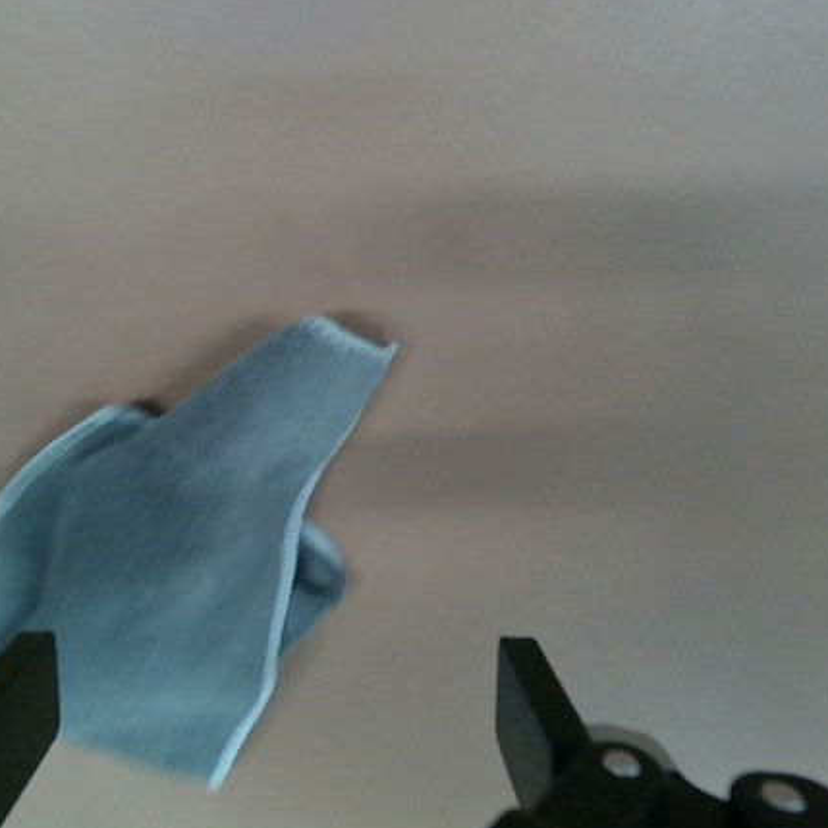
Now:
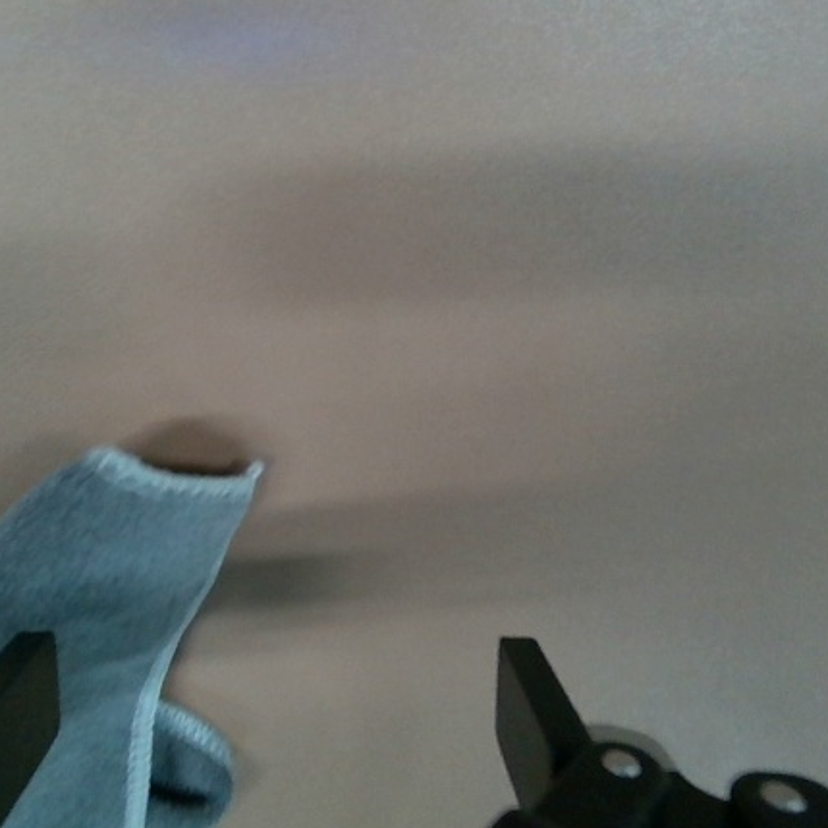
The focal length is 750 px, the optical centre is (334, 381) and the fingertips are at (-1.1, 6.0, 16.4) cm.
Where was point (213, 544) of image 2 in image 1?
[364, 393]
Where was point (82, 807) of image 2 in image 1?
[251, 578]
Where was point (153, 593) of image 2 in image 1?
[325, 421]
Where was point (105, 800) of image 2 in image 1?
[266, 576]
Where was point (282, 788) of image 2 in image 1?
[374, 603]
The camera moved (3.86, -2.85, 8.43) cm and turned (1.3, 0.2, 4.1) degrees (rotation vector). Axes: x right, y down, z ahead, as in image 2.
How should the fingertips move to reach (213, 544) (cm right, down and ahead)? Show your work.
Match in image 1: (364, 393)
Lens distortion: small
With the camera's turn undone = (364, 393) rotated by (-1.3, -0.2, -4.1) degrees = (363, 408)
Parallax in x = 363 - 213 = 150 px
Pixels from centre = 363 - 334 = 29 px
Depth = (focal length × move right - pixels from centre × move ahead) / parallax = (750 × 3.86 - 29 × 8.43) / 150 = (2895 - 244.47) / 150 = 2650.53 / 150 = 17.7 cm
Right of the camera = (x - centre x) × depth / focal length = (213 - 334) × 17.7 / 750 = -2.9 cm
Down from the camera = (y - centre y) × depth / focal length = (544 - 381) × 17.7 / 750 = 3.8 cm
From the fingertips = (right, down, depth) - fingertips = (-2.9, 3.8, 17.7) - (-1.1, 6.0, 16.4) = (-1.8, -2.2, 1.3) cm
Between the fingers? no
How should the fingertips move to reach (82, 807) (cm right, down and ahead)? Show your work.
Match in image 1: (251, 578)
Lens distortion: small
With the camera's turn undone = (251, 578) rotated by (-1.3, -0.2, -4.1) degrees = (263, 602)
Parallax in y = 602 - 807 = -205 px
Pixels from centre = 602 - 381 = 221 px
Depth = (focal length × move down - pixels from centre × move ahead) / parallax = (750 × (-2.85) - 221 × 8.43) / (-205) = (-2137.5 - 1863.03) / (-205) = -4000.53 / (-205) = 19.5 cm
Right of the camera ≈ -6.7 cm
Down from the camera ≈ 11.2 cm
From the fingertips = (right, down, depth) - fingertips = (-6.7, 11.2, 19.5) - (-1.1, 6.0, 16.4) = (-5.6, 5.2, 3.1) cm
Between the fingers? no
